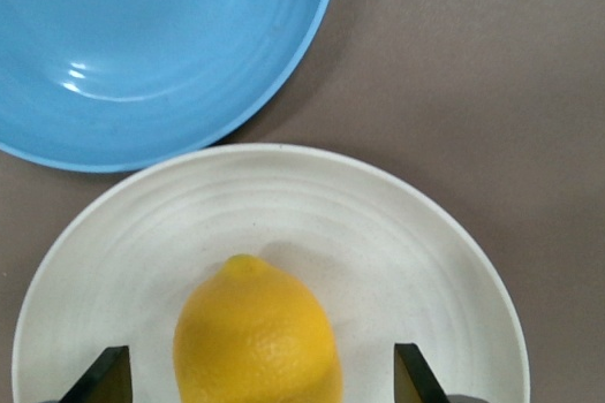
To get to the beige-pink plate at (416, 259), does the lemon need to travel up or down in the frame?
Up
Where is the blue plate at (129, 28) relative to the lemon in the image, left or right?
Left
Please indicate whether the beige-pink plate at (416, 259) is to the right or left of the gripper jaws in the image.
Right
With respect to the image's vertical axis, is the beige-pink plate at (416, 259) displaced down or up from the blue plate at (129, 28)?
Down
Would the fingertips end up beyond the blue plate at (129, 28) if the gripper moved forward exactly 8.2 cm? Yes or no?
Yes
